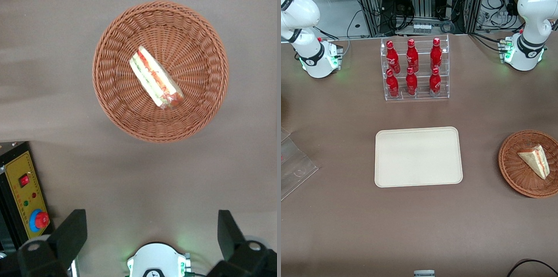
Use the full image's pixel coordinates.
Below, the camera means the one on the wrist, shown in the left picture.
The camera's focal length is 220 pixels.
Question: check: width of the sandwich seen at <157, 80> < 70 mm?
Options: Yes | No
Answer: Yes

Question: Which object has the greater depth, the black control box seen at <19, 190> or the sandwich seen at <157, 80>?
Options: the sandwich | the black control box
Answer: the black control box

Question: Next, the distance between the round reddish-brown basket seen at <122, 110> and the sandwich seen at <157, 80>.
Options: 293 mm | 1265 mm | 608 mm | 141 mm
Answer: 141 mm

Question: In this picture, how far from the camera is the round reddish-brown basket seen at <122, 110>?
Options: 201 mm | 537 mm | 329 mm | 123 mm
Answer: 537 mm

